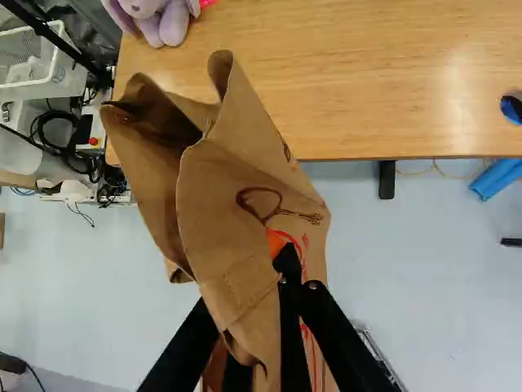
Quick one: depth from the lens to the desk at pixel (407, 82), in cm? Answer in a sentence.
The camera sees the desk at pixel (407, 82) at a depth of 41.5 cm.
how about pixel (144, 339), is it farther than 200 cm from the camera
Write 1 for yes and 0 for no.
0
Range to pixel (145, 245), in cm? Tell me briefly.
In camera coordinates, pixel (145, 245) has a depth of 122.8 cm.
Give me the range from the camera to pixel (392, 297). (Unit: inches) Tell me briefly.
Measured from the camera, pixel (392, 297) is 39.8 in away.
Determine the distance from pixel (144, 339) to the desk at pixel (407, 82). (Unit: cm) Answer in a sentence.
The vector from pixel (144, 339) to the desk at pixel (407, 82) has a length of 169.1 cm.
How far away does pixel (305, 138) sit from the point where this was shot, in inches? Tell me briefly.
Pixel (305, 138) appears at a camera distance of 17.0 in.
